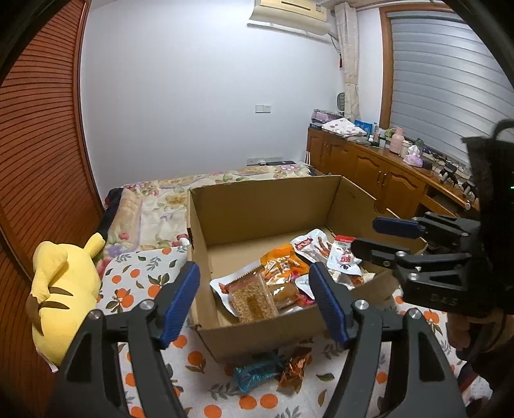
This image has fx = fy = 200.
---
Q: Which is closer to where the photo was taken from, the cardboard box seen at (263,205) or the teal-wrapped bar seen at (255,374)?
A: The teal-wrapped bar.
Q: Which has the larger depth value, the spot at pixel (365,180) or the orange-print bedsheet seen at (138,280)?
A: The spot at pixel (365,180).
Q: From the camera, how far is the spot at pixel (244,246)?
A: 15.0 inches.
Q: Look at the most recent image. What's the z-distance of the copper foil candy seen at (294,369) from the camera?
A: 6.8 inches.
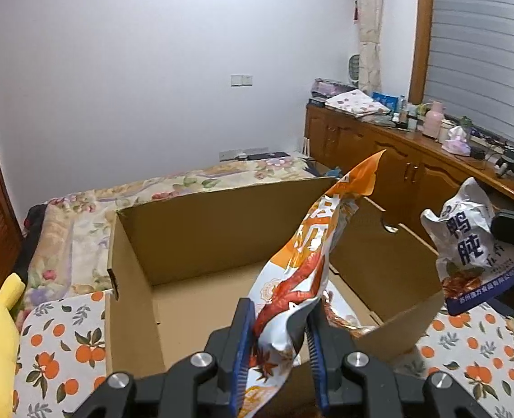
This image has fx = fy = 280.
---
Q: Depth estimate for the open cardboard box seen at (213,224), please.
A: 14.0 inches.
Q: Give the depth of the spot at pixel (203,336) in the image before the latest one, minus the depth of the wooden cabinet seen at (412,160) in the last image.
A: -49.4 inches.
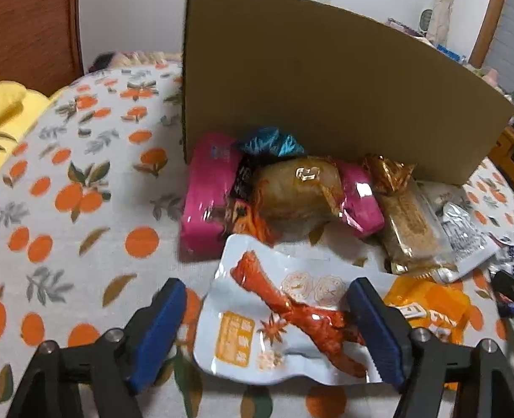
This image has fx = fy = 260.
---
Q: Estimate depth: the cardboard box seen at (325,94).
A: 5.8 inches.
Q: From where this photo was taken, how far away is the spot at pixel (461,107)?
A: 6.0 inches.
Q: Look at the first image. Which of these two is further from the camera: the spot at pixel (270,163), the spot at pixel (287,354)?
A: The spot at pixel (270,163).
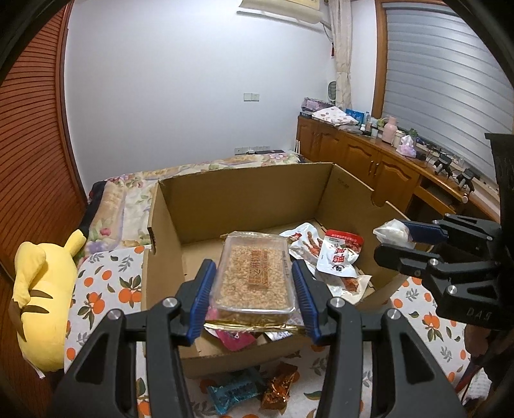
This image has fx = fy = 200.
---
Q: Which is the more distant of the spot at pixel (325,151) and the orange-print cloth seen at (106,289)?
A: The spot at pixel (325,151).
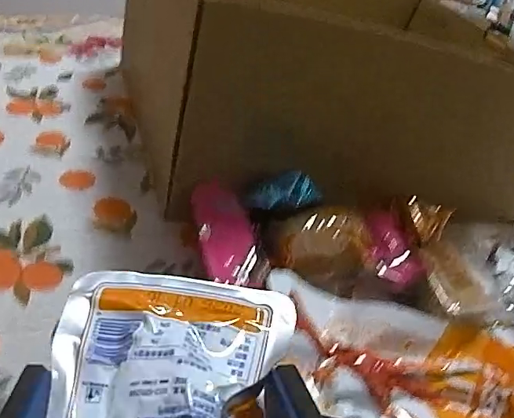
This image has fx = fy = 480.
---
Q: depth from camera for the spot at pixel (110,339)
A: 4.7 inches.
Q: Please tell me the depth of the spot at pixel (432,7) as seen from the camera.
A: 17.9 inches.
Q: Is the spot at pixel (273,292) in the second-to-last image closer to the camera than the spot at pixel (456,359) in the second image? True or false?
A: True.
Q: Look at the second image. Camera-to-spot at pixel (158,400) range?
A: 2.4 inches.
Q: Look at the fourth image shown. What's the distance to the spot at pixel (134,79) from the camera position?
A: 48.8 inches.
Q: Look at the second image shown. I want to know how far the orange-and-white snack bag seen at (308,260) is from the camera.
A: 4.2 inches.
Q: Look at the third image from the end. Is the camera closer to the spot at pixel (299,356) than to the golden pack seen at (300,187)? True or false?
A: True.
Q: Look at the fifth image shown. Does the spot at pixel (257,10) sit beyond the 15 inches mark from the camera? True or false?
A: False.
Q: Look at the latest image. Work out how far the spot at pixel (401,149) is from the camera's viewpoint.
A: 10.8 inches.
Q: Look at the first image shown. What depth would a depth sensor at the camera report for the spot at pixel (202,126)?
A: 71.2 inches.
